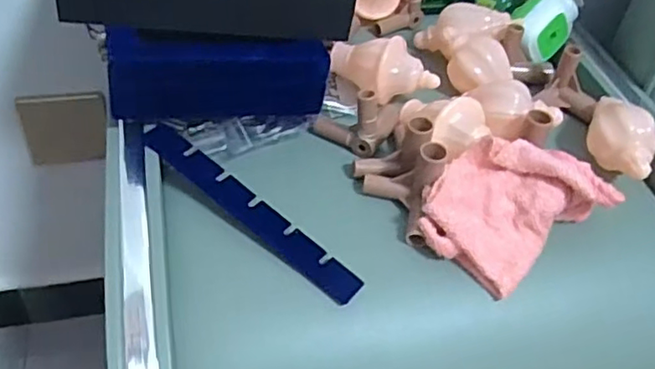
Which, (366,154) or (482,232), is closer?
(482,232)

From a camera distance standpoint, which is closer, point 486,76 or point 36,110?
point 486,76

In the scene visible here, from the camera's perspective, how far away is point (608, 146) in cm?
47.3

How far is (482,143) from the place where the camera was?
437 millimetres

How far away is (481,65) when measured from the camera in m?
0.525

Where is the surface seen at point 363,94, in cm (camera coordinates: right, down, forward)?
(2.6, -6.5, 45.6)

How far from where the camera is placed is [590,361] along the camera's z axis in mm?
506

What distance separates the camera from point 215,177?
0.429 metres

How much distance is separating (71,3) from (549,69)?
40.0cm

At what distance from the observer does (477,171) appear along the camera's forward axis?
1.440 ft

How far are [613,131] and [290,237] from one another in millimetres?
256

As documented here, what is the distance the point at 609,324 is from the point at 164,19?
411 millimetres

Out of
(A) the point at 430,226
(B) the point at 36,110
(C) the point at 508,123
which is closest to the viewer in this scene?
(A) the point at 430,226

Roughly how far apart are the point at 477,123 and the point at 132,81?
25.2 centimetres

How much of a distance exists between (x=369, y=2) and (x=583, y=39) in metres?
0.211

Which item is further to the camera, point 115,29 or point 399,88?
point 399,88

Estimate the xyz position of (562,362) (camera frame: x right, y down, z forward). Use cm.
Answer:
(19.2, 14.6, 51.5)

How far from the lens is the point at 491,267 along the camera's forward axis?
1.343 feet

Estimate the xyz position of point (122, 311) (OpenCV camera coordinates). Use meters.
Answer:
(-0.116, 0.072, 0.355)

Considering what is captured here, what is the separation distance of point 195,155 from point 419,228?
0.162 meters

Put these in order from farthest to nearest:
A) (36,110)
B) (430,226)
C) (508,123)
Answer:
(36,110) → (508,123) → (430,226)

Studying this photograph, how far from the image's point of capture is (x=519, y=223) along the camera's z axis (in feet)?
1.418

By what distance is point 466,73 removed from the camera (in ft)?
1.736
